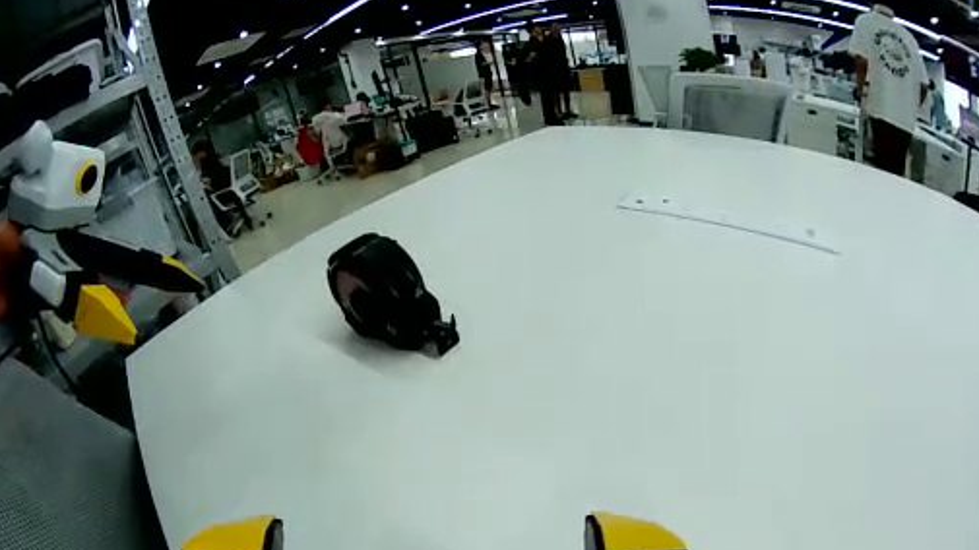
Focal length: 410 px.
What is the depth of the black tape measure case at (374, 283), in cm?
33.1
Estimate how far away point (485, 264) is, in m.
0.429
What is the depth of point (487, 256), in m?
0.441
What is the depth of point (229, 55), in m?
4.252
